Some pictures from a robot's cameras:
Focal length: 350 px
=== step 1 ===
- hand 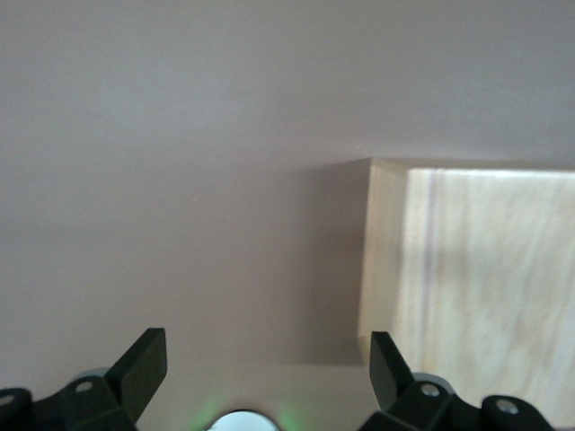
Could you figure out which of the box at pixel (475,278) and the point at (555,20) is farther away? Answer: the point at (555,20)
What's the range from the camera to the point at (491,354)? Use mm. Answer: 444 millimeters
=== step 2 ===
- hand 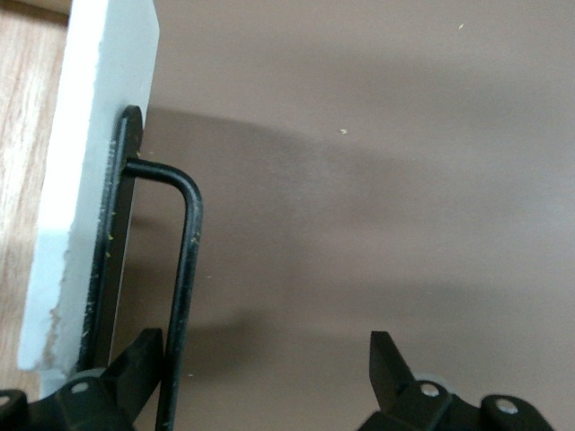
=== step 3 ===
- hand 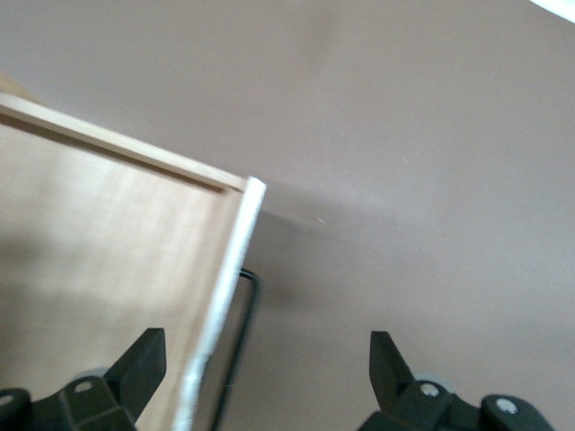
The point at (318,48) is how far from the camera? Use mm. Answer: 472 millimeters
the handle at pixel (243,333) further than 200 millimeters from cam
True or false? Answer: true
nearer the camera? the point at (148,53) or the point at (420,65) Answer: the point at (148,53)
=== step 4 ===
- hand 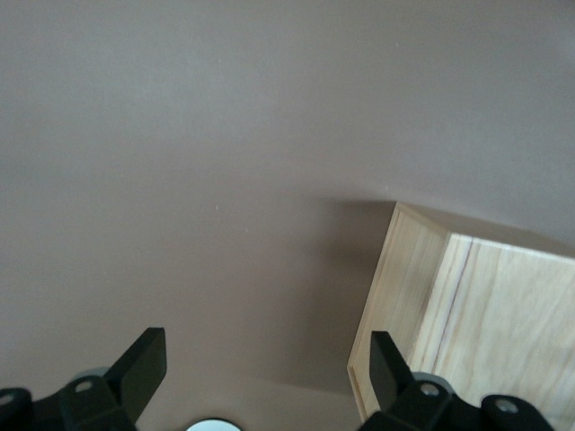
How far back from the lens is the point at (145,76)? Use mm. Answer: 568 millimeters
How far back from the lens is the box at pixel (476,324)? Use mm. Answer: 442 millimeters
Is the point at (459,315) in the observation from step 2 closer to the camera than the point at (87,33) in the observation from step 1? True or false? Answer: true
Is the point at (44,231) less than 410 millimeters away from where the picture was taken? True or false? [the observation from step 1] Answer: false
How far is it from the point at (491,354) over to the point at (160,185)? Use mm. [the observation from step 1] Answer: 568 millimeters
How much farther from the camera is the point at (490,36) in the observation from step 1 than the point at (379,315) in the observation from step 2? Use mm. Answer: 250 millimeters
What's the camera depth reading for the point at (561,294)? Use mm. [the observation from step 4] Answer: 434 millimeters
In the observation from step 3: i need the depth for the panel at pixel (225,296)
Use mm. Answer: 269 millimeters
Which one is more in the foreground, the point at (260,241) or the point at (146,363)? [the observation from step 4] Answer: the point at (146,363)
